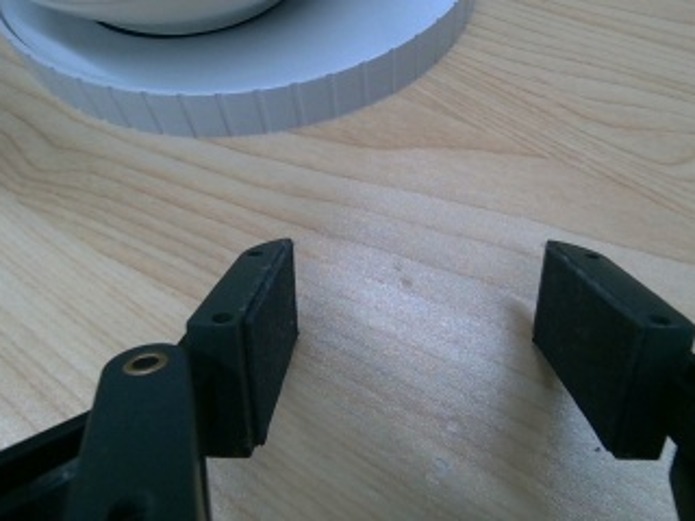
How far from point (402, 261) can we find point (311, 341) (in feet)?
0.097

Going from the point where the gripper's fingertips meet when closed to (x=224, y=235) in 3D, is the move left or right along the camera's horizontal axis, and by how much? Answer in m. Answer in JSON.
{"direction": "left", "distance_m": 0.047}

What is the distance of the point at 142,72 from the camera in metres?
0.134

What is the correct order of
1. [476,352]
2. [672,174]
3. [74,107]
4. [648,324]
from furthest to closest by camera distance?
1. [74,107]
2. [672,174]
3. [476,352]
4. [648,324]

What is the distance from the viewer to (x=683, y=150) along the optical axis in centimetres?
12.9

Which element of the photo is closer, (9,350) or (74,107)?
(9,350)

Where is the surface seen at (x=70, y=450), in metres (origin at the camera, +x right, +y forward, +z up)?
(-0.037, 0.066, -0.026)

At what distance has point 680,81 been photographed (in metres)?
0.143

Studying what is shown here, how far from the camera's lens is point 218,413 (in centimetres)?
7.1

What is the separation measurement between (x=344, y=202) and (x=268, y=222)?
20 millimetres

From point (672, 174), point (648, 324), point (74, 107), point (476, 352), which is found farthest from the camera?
point (74, 107)

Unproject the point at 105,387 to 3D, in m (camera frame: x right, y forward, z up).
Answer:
(-0.031, 0.062, -0.016)

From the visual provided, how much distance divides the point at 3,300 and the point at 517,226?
0.417 ft

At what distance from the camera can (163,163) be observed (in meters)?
0.135

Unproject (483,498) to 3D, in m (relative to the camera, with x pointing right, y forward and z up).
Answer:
(0.026, 0.089, -0.046)

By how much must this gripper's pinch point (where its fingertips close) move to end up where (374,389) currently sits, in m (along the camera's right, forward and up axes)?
(-0.010, -0.011, -0.019)

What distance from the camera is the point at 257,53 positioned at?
135mm

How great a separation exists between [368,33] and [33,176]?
10.2 centimetres

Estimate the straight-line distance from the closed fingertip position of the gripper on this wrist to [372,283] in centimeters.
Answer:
1.1

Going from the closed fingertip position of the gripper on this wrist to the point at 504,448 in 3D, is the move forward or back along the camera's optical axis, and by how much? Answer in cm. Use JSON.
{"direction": "back", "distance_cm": 1.8}

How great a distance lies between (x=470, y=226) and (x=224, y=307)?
0.233 ft

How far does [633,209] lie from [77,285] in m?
0.142

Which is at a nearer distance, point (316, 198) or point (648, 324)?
point (648, 324)

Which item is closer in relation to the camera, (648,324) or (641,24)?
(648,324)

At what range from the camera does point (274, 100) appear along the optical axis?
0.427 ft

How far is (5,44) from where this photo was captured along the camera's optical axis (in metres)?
0.165

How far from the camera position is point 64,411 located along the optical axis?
0.336 ft
